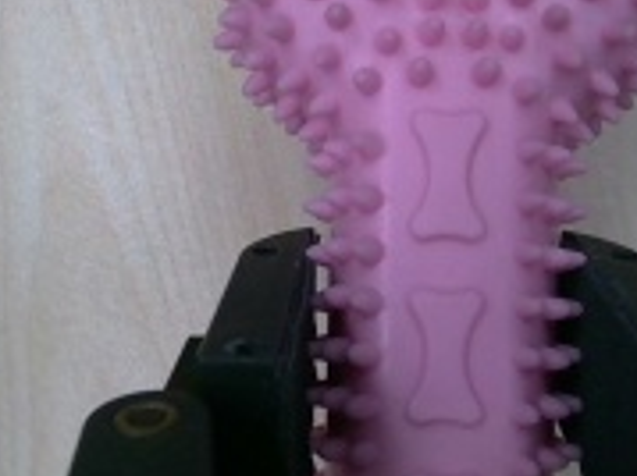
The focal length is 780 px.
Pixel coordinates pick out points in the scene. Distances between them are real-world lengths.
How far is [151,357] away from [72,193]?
0.032 meters

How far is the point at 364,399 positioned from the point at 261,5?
43mm

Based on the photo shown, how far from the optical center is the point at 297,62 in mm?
83

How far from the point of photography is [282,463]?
7.1 centimetres

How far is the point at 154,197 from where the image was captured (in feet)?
0.446

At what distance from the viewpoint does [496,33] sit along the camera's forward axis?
0.079 metres

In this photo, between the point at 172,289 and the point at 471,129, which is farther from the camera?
the point at 172,289

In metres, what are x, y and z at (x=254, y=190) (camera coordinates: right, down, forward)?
(-0.011, -0.008, 0.134)

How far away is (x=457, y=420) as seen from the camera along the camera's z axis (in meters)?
0.074

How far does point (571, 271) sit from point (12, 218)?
3.84 inches

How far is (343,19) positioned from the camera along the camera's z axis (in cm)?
7.9

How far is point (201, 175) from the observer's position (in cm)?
13.5

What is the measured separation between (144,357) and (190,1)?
63mm

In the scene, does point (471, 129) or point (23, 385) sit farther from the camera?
point (23, 385)

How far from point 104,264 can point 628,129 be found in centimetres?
9.2

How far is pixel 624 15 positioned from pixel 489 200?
2.5 centimetres

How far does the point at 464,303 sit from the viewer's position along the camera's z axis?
7.5 centimetres

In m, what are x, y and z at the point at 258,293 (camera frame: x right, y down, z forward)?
(-0.006, 0.006, 0.083)

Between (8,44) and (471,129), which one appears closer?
(471,129)

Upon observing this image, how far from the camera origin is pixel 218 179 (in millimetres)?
135

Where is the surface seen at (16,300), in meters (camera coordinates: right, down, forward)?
(-0.052, 0.011, 0.136)
